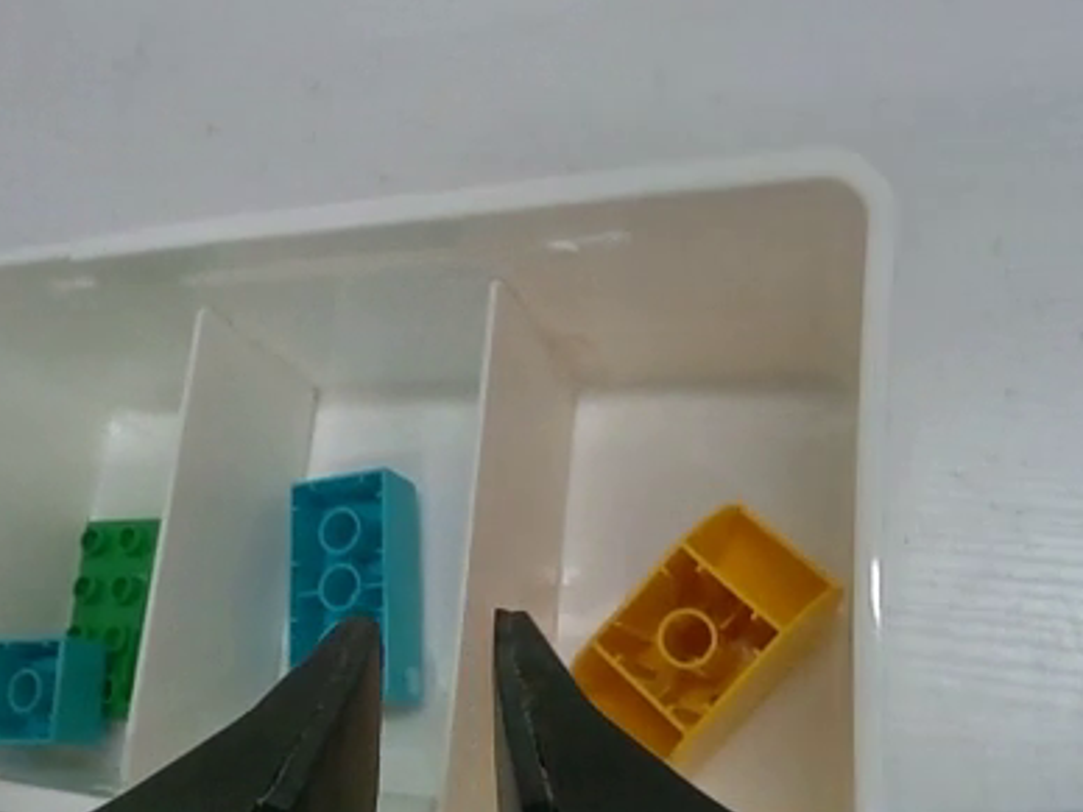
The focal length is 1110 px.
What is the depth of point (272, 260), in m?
0.270
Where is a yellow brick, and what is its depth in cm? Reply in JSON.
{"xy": [707, 629], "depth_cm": 24.8}
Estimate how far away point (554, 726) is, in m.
0.102
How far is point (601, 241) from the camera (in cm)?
24.0
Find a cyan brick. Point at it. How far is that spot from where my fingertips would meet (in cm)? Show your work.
Where the fingertips would meet: at (435, 639), depth ≈ 14.9 cm
Cyan brick: at (339, 556), depth ≈ 31.2 cm
Forward = object depth − fingertip depth = 31.2 − 14.9 = 16.3 cm
Right of the fingertips ≈ -3.3 cm
Down from the fingertips ≈ -0.2 cm
Straight-line distance = √(forward² + right² + down²) = √(16.3² + (-3.3)² + (-0.2)²) = 16.6 cm
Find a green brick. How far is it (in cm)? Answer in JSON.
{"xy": [118, 587], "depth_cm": 35.3}
